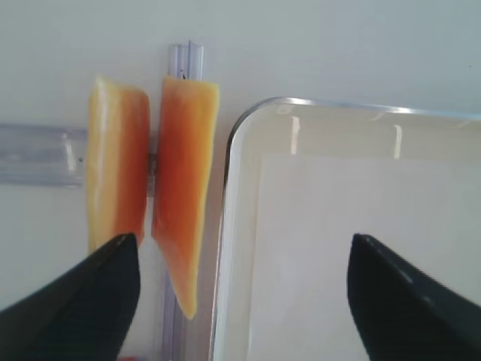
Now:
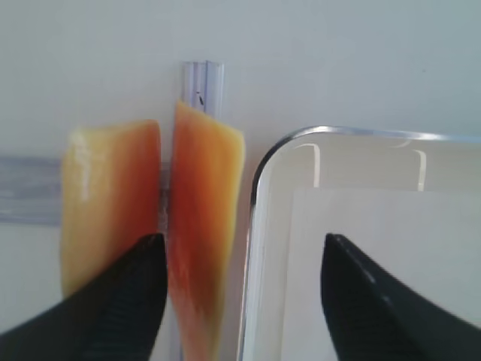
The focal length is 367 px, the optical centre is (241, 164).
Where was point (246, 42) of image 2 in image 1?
[222, 28]
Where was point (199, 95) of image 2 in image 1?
[182, 73]
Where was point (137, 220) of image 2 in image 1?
[135, 164]
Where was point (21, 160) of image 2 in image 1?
[28, 127]
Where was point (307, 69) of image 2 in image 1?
[272, 52]
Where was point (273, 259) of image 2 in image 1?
[246, 213]
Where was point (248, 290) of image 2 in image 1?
[224, 240]
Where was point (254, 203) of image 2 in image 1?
[229, 165]
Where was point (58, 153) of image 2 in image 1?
[61, 121]
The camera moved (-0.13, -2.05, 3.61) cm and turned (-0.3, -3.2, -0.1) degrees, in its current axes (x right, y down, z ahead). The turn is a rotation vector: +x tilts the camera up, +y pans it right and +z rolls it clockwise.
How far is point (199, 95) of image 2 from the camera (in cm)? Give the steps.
Match in image 1: (182, 73)
Lens distortion: small
With the camera's turn undone = (182, 73) rotated by (0.3, 3.2, 0.1) degrees = (203, 72)
Parallax in y = 72 - 95 = -23 px
Pixels from centre = 72 - 164 = -92 px
Depth = (focal length * move down - pixels from centre * move ahead) / parallax = (367 * (-2.05) - (-92) * 3.61) / (-23) = (-752.35 - (-332.12)) / (-23) = -420.23 / (-23) = 18.3 cm
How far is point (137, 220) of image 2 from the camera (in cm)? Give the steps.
Match in image 1: (135, 164)
Lens distortion: small
With the camera's turn undone = (135, 164) rotated by (0.3, 3.2, 0.1) degrees = (157, 162)
Parallax in y = 162 - 220 = -58 px
Pixels from centre = 162 - 164 = -2 px
Depth = (focal length * move down - pixels from centre * move ahead) / parallax = (367 * (-2.05) - (-2) * 3.61) / (-58) = (-752.35 - (-7.22)) / (-58) = -745.13 / (-58) = 12.8 cm
